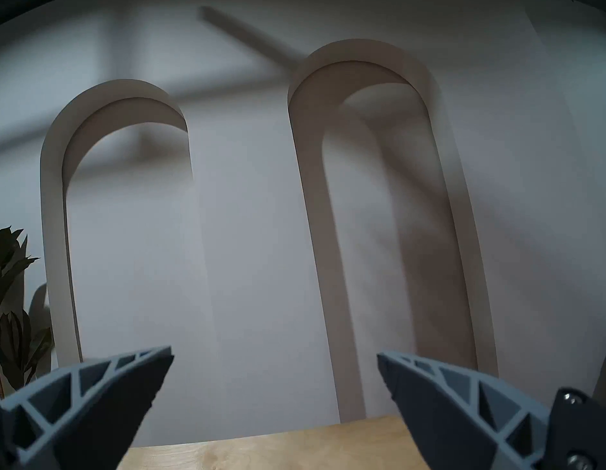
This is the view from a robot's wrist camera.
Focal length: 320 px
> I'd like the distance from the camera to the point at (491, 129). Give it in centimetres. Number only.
159.7
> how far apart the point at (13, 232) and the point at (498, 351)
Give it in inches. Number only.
93.0
